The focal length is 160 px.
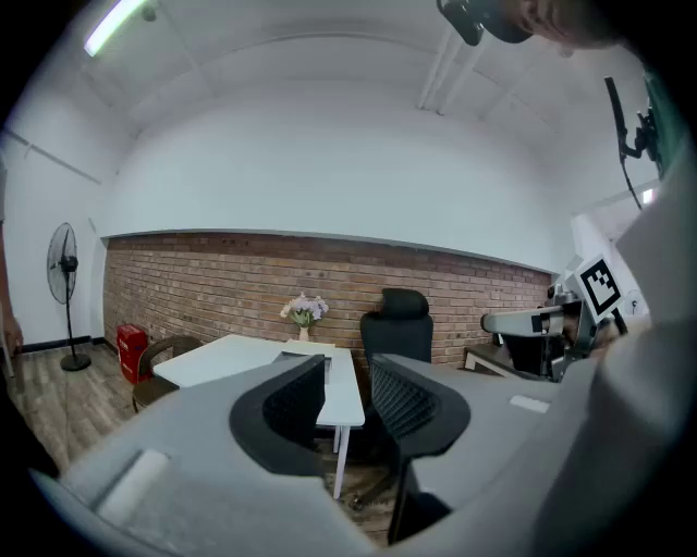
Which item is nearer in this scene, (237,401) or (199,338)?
(237,401)

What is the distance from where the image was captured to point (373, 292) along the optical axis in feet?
3.391

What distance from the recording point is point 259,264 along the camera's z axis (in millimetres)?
1003

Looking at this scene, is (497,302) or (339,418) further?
(497,302)

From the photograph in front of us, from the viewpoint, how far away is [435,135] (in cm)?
98.7

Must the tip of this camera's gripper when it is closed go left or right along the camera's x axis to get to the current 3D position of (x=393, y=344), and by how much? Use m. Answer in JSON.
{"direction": "right", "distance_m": 0.242}

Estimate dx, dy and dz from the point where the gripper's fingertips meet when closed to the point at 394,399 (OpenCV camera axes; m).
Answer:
(0.019, 0.020, -0.029)

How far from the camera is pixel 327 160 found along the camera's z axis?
93.0 cm

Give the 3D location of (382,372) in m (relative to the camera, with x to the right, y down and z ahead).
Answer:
(0.022, 0.062, 0.094)

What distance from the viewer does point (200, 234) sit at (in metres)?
0.989

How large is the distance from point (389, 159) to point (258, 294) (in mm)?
1247

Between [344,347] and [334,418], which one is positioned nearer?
[334,418]

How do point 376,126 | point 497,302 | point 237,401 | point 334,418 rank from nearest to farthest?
point 237,401 → point 334,418 → point 376,126 → point 497,302

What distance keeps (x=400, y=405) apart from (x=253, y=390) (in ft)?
0.252

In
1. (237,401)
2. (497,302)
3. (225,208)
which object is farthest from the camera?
(497,302)

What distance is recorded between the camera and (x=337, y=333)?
39.14 inches

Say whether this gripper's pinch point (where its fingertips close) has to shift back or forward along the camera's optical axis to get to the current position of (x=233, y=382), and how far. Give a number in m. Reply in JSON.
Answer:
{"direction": "back", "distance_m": 0.050}

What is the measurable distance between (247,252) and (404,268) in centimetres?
106.1

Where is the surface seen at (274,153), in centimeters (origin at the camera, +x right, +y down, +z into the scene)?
(-50.3, -83.5, 91.7)

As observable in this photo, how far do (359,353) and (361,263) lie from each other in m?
0.576

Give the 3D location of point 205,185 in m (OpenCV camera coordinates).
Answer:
(-1.040, -0.657, 0.876)

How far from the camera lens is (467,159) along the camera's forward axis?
0.993 metres

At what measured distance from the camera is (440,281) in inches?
42.19

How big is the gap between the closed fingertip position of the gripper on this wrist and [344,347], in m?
0.968

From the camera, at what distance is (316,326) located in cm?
99.0

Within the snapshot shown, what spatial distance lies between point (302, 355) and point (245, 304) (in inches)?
22.73

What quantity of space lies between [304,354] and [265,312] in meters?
0.461
